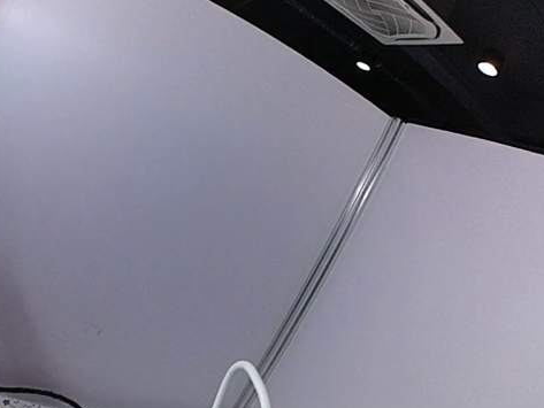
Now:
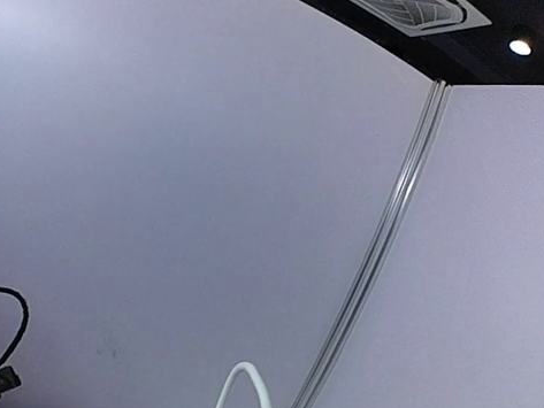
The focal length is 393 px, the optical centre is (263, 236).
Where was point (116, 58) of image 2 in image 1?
[122, 78]
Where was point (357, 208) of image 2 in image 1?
[314, 220]
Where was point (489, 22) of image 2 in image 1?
[461, 41]
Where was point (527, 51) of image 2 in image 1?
[494, 72]
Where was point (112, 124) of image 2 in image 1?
[114, 136]
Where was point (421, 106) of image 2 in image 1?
[379, 136]
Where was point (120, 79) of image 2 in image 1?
[124, 98]
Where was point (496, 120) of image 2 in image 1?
[440, 158]
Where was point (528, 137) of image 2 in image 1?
[463, 178]
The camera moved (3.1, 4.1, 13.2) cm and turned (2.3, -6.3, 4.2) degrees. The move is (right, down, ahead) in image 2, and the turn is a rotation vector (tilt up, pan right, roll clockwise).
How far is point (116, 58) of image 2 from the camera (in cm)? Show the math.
Same point in image 1: (122, 78)
Lens distortion: too large to triangulate
Depth ≈ 56.0 cm
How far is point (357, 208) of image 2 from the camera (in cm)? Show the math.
Same point in image 1: (314, 220)
Lens distortion: small
Without the rotation = (314, 220) rotated by (-2.3, 6.3, -4.2) degrees = (358, 230)
Disparity in y = 230 − 208 = 22 px
Pixels from centre = 230 − 236 = -6 px
Depth = (focal length × move down − pixels from centre × move ahead) ÷ disparity = (393 × 4.1 − (-6) × 13.2) ÷ 22 = (1611.3 − (-79.2)) ÷ 22 = 1690.5 ÷ 22 = 76.8 cm
